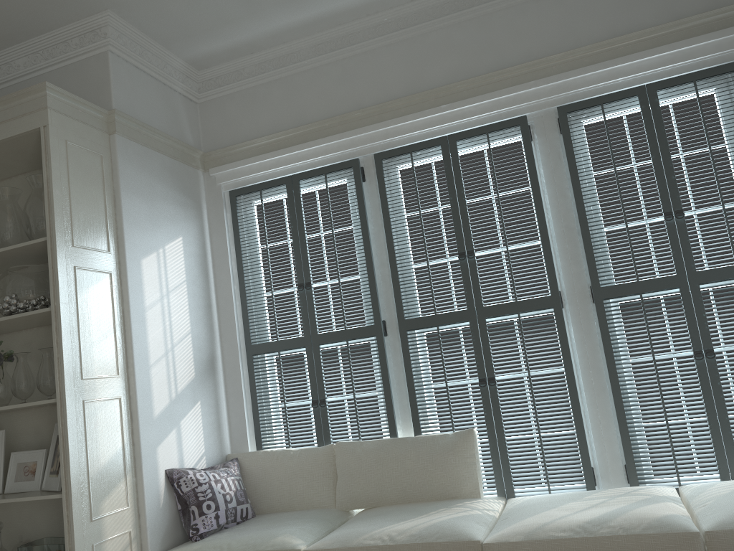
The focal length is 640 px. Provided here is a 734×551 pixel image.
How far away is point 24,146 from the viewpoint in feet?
10.2

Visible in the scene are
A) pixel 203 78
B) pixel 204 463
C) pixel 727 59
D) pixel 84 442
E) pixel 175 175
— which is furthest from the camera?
pixel 203 78

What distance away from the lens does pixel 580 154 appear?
3311 mm

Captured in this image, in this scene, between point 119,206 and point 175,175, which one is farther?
point 175,175

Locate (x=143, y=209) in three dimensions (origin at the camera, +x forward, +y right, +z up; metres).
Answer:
(3.39, -1.19, 0.35)

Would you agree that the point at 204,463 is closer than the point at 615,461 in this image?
No

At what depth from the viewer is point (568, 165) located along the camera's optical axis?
128 inches

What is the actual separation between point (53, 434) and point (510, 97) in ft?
9.39

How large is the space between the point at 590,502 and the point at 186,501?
6.33 feet

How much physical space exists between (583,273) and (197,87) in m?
2.63

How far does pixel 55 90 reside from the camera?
9.67 feet

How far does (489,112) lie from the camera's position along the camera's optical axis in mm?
3445

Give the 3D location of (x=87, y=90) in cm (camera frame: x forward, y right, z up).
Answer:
(338, -149, 98)

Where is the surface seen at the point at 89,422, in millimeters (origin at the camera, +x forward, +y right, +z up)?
(2823, -1231, -651)

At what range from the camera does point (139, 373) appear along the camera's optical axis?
123 inches

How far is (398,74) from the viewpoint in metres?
3.65

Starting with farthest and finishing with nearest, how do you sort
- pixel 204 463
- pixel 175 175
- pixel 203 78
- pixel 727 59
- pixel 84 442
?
pixel 203 78
pixel 175 175
pixel 204 463
pixel 727 59
pixel 84 442

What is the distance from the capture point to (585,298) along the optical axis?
3.22 meters

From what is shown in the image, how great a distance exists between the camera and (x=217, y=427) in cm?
367

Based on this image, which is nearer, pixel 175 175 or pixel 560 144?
pixel 560 144

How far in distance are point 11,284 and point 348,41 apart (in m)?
2.24

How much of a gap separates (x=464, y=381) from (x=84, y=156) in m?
2.25

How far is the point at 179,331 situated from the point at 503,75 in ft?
7.37
